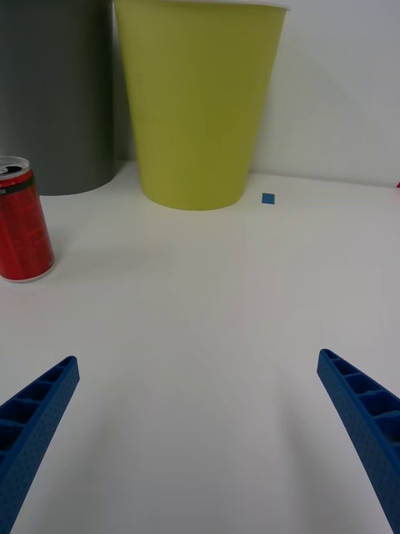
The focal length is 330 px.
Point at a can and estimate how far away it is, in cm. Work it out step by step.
Pixel: (23, 221)
Opposite edges: (27, 160), (27, 279)
Apparent size = 279 − 160 = 119 px
Real size ≈ 10.6 cm
Distance from the camera = focal length × real size ÷ apparent size = 330 × 10.6 ÷ 119 = 29.4 cm
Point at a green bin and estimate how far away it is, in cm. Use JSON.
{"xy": [201, 101], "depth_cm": 35.8}
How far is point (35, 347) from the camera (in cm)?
24.7
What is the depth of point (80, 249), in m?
0.358
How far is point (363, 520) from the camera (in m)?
0.169
